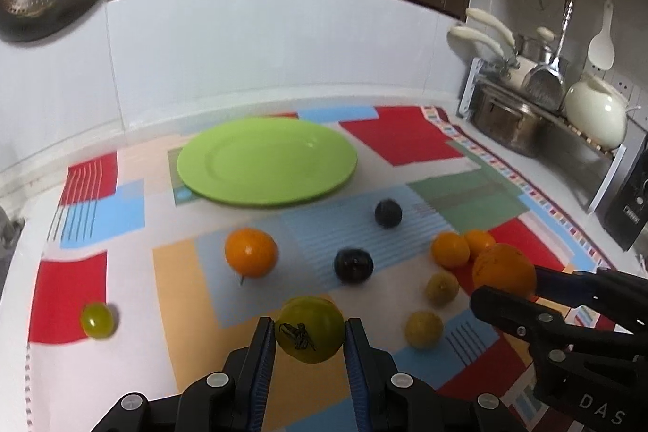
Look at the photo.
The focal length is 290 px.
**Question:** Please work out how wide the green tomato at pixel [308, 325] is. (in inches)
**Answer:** 1.1in

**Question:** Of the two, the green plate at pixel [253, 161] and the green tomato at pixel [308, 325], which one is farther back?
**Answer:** the green plate

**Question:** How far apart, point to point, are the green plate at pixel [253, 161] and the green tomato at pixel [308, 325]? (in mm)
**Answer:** 281mm

